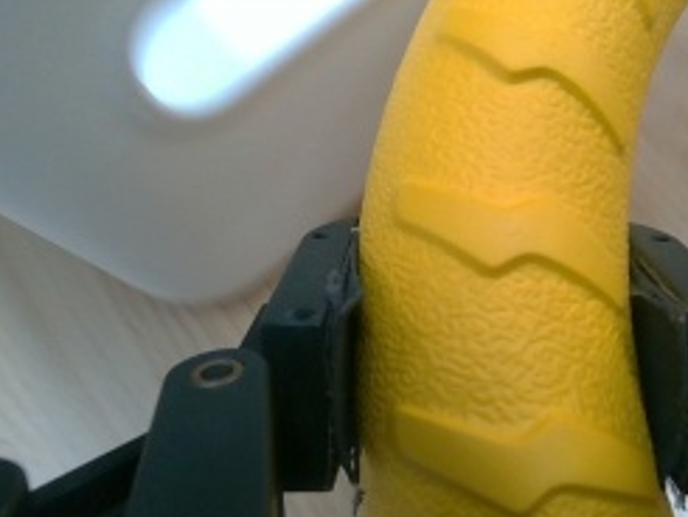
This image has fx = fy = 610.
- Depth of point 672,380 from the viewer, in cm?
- 7 cm
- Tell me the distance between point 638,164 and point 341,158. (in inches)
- 4 in
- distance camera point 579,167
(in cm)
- 8 cm
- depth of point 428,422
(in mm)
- 76 mm
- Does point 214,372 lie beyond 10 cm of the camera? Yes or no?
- No
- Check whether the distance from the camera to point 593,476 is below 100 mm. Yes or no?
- Yes
